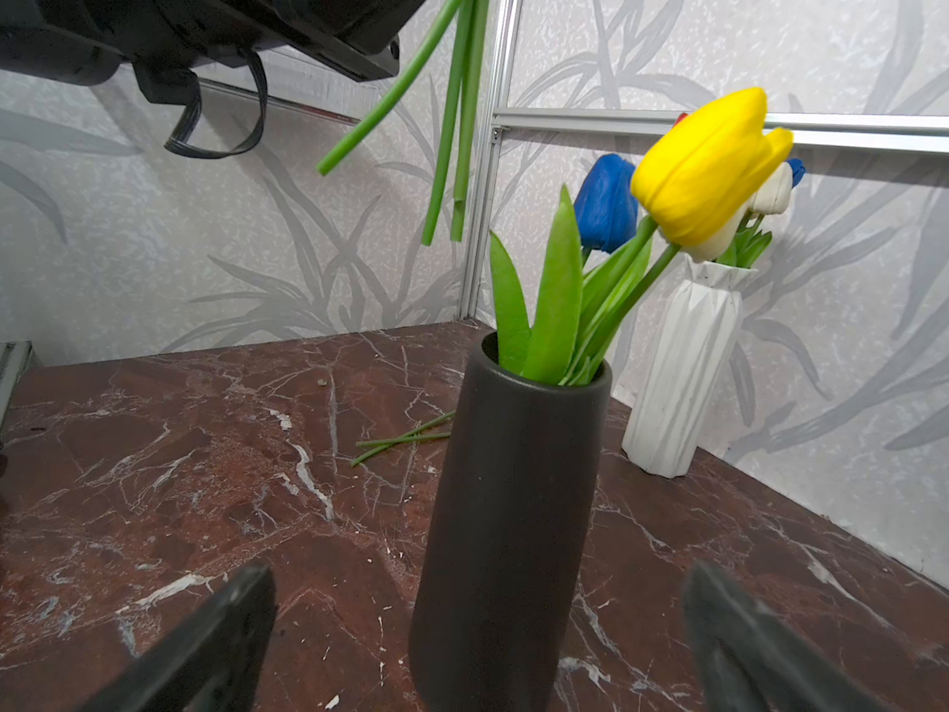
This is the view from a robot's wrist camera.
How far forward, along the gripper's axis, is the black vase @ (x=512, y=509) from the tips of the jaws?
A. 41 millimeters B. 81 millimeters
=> B
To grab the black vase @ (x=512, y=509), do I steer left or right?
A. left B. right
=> B
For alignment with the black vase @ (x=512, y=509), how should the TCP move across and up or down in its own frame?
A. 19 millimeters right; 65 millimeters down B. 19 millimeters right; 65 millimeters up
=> A
